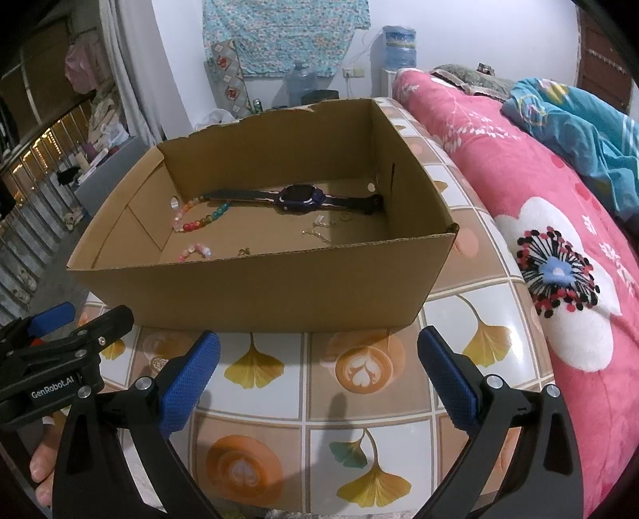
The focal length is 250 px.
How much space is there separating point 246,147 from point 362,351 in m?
0.271

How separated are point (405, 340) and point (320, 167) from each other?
237 mm

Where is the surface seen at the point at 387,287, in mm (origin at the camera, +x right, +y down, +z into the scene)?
(41, 14, 138)

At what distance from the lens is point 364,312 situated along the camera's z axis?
0.549 feet

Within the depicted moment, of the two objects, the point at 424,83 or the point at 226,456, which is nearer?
the point at 226,456

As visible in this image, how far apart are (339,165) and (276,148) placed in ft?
0.278

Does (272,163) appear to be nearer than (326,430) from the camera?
No

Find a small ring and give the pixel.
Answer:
[346, 216]

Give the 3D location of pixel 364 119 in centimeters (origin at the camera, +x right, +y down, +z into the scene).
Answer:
(5.6, -17.1, 25.2)

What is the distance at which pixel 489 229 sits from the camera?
218 millimetres

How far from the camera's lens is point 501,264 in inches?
7.45

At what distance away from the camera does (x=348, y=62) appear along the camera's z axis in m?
1.484

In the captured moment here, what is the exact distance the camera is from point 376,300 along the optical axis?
0.151 meters

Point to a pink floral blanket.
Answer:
(538,208)

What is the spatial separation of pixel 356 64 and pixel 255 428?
7.350 ft

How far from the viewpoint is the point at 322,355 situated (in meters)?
0.190

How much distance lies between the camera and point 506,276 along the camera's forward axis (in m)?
0.180

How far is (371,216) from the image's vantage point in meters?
0.271

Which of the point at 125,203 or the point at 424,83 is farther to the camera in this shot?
the point at 424,83
